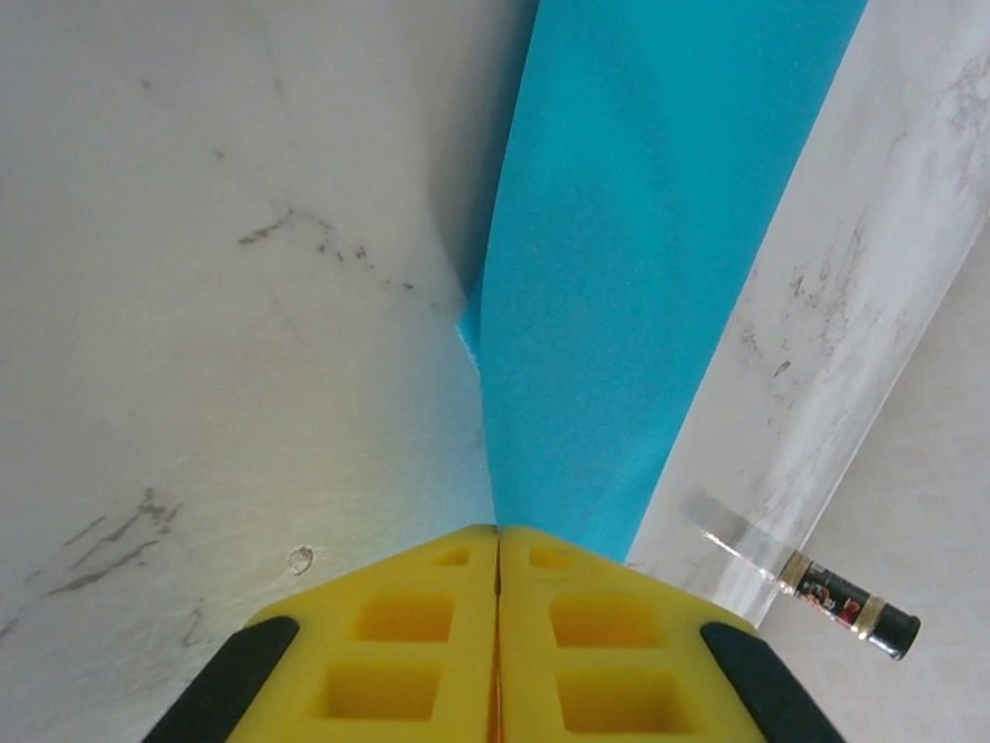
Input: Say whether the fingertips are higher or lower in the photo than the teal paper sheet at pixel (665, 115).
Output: Lower.
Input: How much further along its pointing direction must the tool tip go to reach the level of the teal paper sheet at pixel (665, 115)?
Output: 3.8 centimeters.
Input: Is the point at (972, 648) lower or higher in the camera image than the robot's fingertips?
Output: Lower.
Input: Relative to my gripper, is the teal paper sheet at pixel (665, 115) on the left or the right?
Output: Right.
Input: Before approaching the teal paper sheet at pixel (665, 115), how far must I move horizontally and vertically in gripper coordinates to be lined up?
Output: Right by 2.6 centimeters, then up by 6.0 centimeters.
